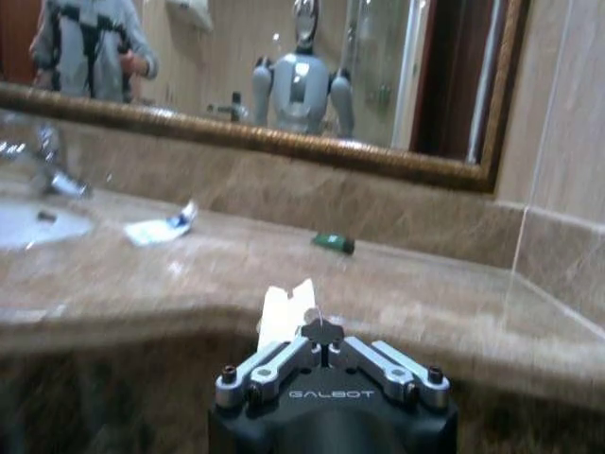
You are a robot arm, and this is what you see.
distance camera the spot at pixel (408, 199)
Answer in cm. 74.1 cm
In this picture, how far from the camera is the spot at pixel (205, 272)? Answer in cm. 46.8 cm
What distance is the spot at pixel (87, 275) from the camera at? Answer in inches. 15.9 in
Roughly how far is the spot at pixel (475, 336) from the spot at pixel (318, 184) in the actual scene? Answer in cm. 44.0 cm
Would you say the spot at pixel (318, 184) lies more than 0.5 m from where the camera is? yes
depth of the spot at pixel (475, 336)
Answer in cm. 41.5 cm
